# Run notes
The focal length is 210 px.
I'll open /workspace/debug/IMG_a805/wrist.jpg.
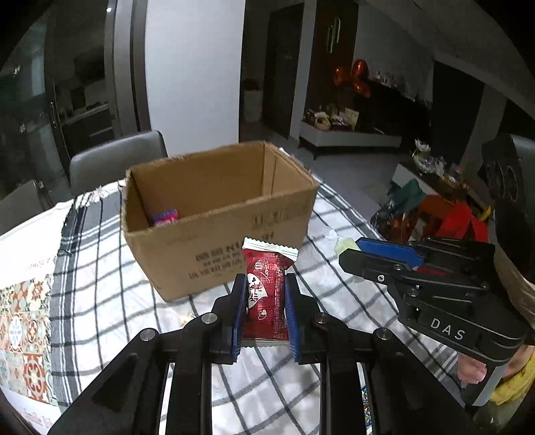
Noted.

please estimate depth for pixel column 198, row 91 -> Pixel column 198, row 91 has a depth from the camera of 1023 mm.
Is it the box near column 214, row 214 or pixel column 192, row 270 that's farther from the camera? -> When the box near column 214, row 214 and pixel column 192, row 270 are compared by camera distance, the farther is pixel column 192, row 270.
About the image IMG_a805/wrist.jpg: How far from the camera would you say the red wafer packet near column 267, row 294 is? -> The distance from the camera to the red wafer packet near column 267, row 294 is 108 mm.
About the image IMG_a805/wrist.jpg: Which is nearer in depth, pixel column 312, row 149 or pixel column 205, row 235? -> Between pixel column 312, row 149 and pixel column 205, row 235, the one more in the foreground is pixel column 205, row 235.
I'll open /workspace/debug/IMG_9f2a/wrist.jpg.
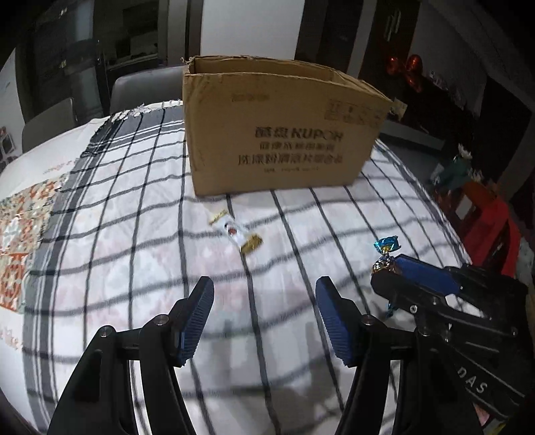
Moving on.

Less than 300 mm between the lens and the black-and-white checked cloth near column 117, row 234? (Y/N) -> Y
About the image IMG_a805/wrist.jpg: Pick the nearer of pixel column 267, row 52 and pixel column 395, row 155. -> Between pixel column 267, row 52 and pixel column 395, row 155, the one closer to the camera is pixel column 267, row 52.
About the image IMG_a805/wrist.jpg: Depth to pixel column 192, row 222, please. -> The camera's distance to pixel column 192, row 222 comes out to 191 mm.
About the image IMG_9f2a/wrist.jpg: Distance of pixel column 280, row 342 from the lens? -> The distance between the lens and pixel column 280, row 342 is 156 mm.
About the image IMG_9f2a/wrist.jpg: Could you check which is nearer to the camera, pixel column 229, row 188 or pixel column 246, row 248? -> Comparing pixel column 229, row 188 and pixel column 246, row 248, the smaller distance from the camera belongs to pixel column 246, row 248.
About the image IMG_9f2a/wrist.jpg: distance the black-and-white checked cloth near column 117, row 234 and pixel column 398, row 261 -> The distance separating the black-and-white checked cloth near column 117, row 234 and pixel column 398, row 261 is roughly 284 mm.
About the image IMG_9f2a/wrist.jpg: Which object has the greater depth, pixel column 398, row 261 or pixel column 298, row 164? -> Between pixel column 398, row 261 and pixel column 298, row 164, the more distant from the lens is pixel column 298, row 164.
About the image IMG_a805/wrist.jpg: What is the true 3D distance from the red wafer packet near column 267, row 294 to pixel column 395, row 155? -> Taking depth into account, the red wafer packet near column 267, row 294 and pixel column 395, row 155 are 3908 mm apart.
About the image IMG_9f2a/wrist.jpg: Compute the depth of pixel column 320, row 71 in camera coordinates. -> The camera's distance to pixel column 320, row 71 comes out to 255 mm.
